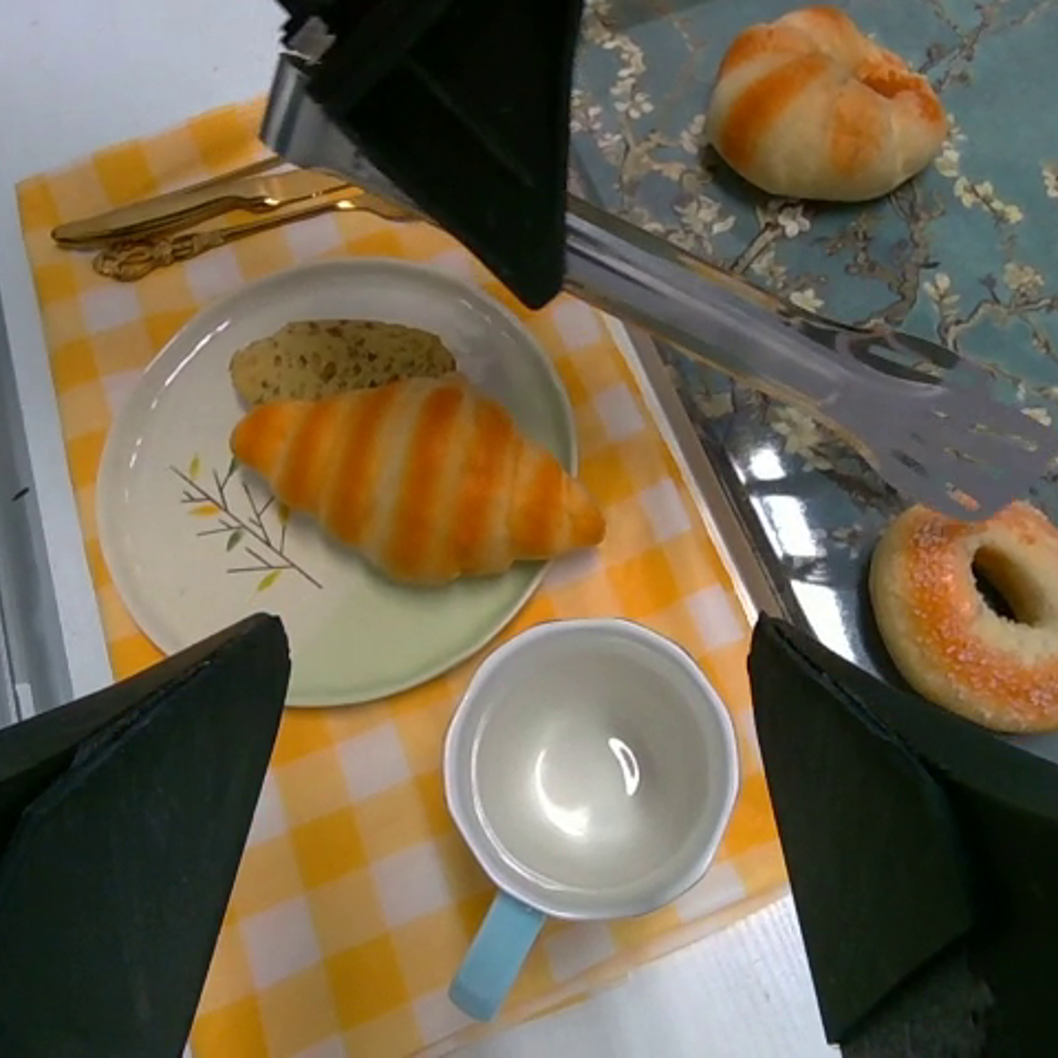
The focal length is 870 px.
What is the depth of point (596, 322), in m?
0.40
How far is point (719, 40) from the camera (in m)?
0.46
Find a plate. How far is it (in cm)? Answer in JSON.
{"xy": [203, 552], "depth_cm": 37.5}
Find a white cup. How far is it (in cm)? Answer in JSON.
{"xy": [589, 739], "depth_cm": 27.2}
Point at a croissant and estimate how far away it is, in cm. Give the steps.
Position in the image: (417, 472)
Edges: (400, 382), (435, 584)
Size in the image = √((435 - 400)² + (584 - 382)²) = 205 px
Physical size ≈ 8.0 cm
Distance = focal length · physical size / size in the image = 870 · 8.0 / 205 = 34.0 cm
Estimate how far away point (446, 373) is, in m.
0.36
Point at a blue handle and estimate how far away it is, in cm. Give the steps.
Position in the image: (512, 924)
Edges: (468, 1012), (522, 903)
Size in the image = √((522 - 468)² + (1012 - 903)²) = 122 px
Physical size ≈ 3.3 cm
Distance = focal length · physical size / size in the image = 870 · 3.3 / 122 = 23.5 cm
